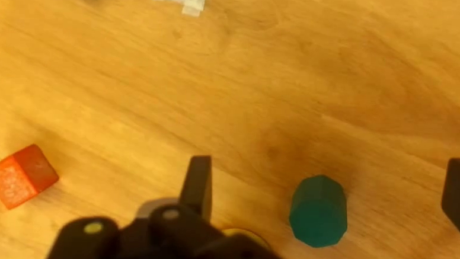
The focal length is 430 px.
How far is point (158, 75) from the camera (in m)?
0.33
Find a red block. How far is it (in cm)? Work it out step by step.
Location: (22, 173)
Opposite edges: (8, 157), (34, 196)
Apparent size = √((34 − 8)² + (196 − 157)²) = 47 px
Real size ≈ 3.6 cm
Depth = focal length × real size / apparent size = 430 × 3.6 / 47 = 32.9 cm
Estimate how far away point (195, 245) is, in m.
0.10
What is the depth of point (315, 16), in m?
0.29
